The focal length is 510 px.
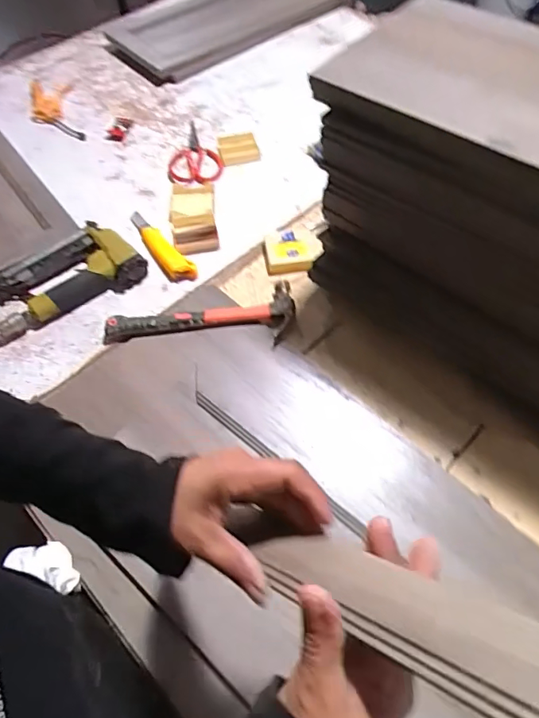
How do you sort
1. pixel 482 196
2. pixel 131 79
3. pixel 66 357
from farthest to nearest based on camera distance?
pixel 131 79 → pixel 66 357 → pixel 482 196

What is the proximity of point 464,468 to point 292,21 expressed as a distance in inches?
44.19

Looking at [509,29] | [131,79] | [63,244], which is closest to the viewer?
[509,29]

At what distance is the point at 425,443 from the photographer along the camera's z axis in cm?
62.2

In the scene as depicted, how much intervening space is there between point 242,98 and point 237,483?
3.037 ft

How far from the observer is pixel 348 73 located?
1.804 ft

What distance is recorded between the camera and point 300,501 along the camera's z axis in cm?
32.8

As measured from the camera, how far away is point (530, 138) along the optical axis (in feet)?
1.538

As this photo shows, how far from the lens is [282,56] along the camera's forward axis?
3.588ft

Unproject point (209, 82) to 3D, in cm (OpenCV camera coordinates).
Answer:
(-12.4, -57.2, 105.3)

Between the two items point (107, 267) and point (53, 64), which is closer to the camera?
point (107, 267)

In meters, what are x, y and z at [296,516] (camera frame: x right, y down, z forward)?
(0.018, 0.104, 0.337)

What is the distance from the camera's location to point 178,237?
0.802 meters

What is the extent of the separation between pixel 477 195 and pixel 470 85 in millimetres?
109

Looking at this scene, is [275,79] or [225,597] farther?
[275,79]

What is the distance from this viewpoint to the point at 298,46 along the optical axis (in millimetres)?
1110

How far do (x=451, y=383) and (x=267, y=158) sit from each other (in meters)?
0.557

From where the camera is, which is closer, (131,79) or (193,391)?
(193,391)

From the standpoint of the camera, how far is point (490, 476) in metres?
0.601

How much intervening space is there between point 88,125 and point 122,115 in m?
0.069

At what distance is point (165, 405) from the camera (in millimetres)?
656

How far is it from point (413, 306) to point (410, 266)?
0.175 ft

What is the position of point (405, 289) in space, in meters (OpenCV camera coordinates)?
(0.178, -0.091, 0.669)
